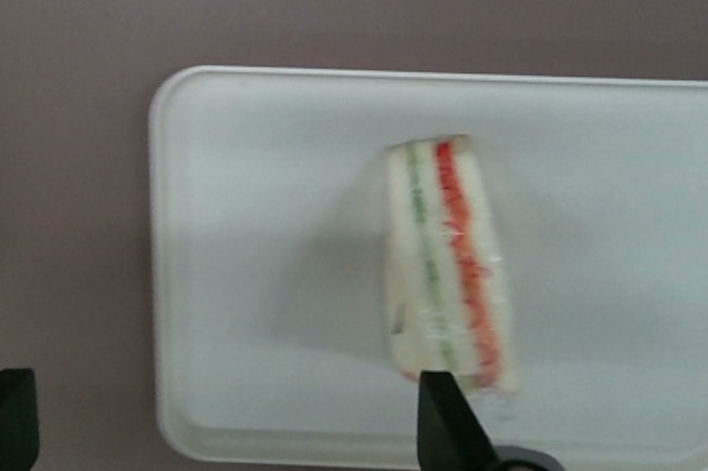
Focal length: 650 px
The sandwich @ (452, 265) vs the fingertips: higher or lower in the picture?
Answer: Higher
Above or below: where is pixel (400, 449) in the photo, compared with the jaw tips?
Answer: Below
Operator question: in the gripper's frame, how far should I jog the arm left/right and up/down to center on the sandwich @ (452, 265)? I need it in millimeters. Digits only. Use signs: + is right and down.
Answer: [101, 26]
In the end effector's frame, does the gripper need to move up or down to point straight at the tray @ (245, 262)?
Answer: down
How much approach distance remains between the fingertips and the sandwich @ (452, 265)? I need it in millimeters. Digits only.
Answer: 170
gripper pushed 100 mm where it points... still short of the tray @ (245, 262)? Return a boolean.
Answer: True
